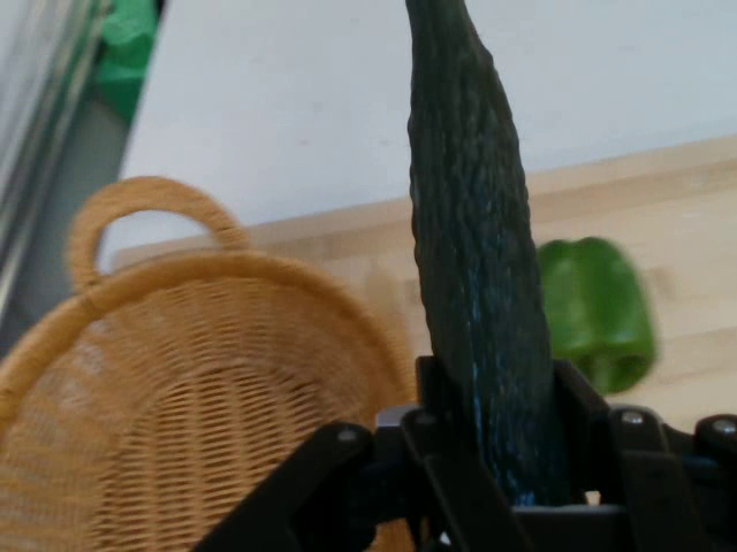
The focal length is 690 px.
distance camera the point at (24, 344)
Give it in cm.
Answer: 40.1 centimetres
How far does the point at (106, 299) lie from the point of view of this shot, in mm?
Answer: 414 millimetres
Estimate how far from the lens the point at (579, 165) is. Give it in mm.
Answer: 488 millimetres
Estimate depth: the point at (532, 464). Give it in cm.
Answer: 15.0 centimetres
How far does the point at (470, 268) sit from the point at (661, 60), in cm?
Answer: 47.0 centimetres
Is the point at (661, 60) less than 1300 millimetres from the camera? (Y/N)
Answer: Y
